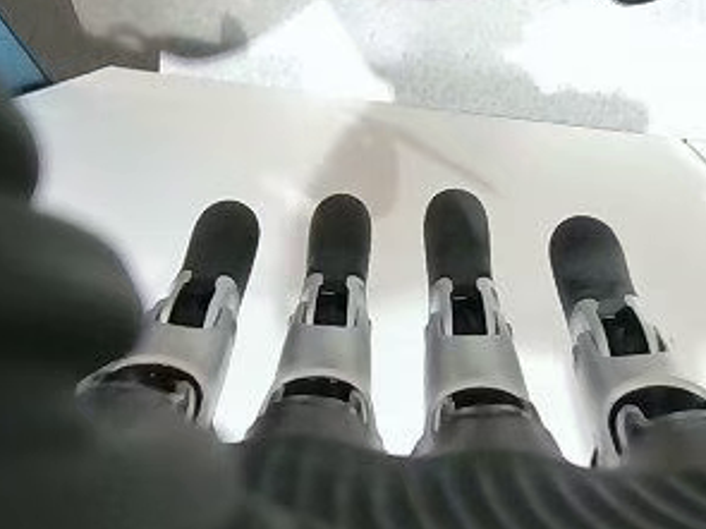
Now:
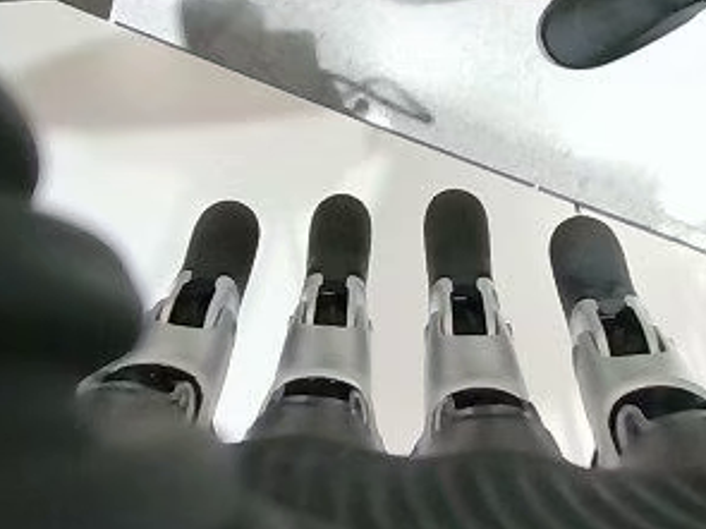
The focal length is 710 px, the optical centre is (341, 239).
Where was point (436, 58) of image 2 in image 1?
[492, 29]
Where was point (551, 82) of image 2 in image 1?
[610, 23]
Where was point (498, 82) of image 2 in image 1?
[561, 37]
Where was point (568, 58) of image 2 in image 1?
out of view
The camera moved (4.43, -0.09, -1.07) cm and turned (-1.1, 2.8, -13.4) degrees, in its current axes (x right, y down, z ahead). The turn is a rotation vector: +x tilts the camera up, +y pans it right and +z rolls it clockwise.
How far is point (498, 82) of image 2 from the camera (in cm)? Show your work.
Same point in image 1: (561, 37)
Lens distortion: small
Corrected for the turn = (561, 37) rotated by (1.1, -2.8, 13.4) degrees = (566, 78)
Shift in x = 566 - 498 = 68 px
Pixels from centre = 566 - 341 = 225 px
Depth = (focal length * move right - pixels from centre * move ahead) / shift = (710 * 4.43 - 225 * (-1.07)) / 68 = (3145.3 - (-240.75)) / 68 = 3386.05 / 68 = 49.8 cm
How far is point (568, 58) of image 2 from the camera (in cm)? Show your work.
Same point in image 1: out of view, so can't triangulate
Estimated depth ≈ 47.8 cm
